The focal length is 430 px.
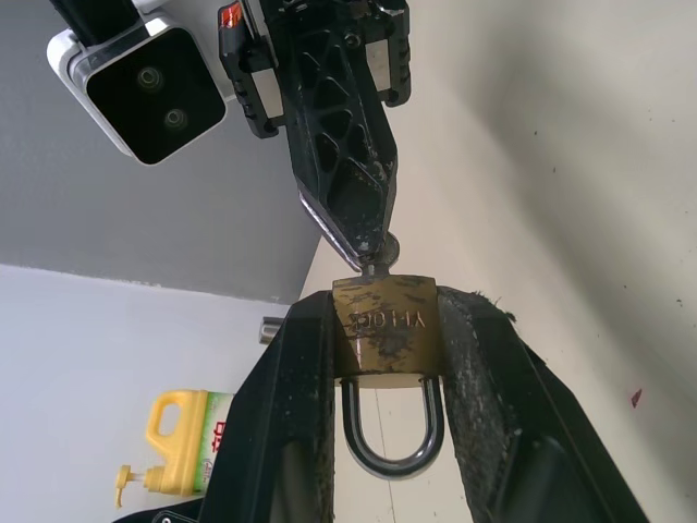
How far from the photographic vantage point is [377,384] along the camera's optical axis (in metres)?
0.10

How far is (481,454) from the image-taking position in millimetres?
68

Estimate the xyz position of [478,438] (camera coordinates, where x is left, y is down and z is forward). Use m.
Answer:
(-0.021, 0.028, 0.068)

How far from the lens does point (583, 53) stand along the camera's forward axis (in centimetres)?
19.2

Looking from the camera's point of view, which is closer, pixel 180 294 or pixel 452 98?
pixel 452 98

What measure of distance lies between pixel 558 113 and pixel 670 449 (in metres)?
0.15

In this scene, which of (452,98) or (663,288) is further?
(452,98)

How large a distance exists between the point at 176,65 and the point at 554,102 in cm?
17.1

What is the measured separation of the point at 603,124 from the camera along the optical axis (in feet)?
0.58

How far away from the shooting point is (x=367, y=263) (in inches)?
4.11

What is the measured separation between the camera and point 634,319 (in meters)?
0.15

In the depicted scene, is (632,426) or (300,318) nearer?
(300,318)

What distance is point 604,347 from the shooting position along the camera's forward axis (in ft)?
0.53

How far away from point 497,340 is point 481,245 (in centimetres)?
18.6

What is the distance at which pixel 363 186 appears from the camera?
0.11 metres

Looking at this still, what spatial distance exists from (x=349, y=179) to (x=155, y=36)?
86 millimetres

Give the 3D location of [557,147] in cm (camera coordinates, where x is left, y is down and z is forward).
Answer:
(-9.9, -5.5, 20.1)

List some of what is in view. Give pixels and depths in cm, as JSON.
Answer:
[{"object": "padlock", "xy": [386, 330], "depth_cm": 8.9}, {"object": "key", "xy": [374, 263], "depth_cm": 10.5}]
